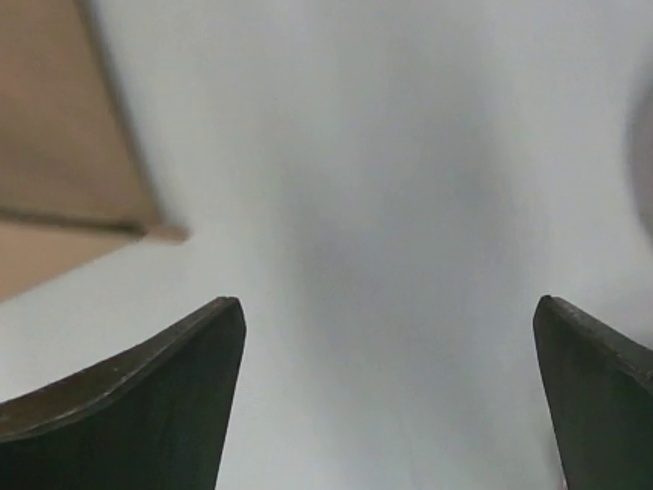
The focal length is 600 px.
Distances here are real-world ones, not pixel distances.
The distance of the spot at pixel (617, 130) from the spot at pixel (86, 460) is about 11 inches.
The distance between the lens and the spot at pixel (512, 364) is 12 inches.
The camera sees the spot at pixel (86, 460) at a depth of 3 inches.
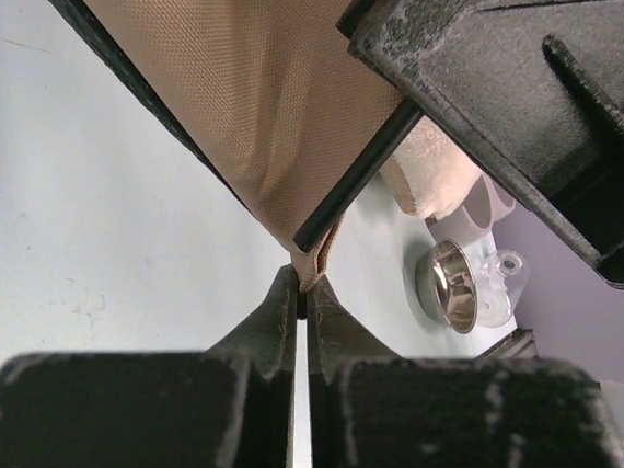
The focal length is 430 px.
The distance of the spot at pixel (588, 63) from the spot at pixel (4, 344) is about 10 inches.
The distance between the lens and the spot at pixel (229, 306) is 12 inches.
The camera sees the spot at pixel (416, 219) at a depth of 22 inches.
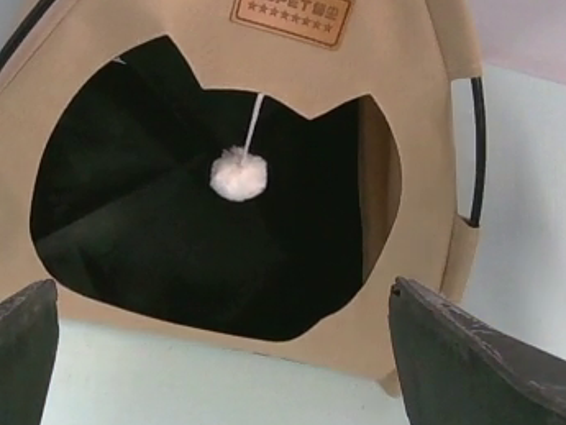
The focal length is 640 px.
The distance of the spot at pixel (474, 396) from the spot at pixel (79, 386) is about 17 inches.
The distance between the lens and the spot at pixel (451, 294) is 18 inches.
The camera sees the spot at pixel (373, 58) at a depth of 15 inches.
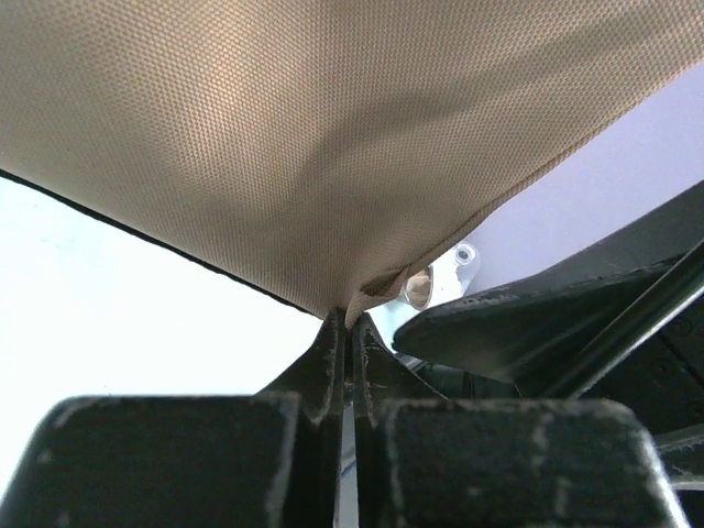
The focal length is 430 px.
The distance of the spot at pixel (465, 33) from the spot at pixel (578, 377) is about 4 inches.
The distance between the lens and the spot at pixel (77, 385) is 9 inches.
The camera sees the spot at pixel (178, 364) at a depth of 11 inches.
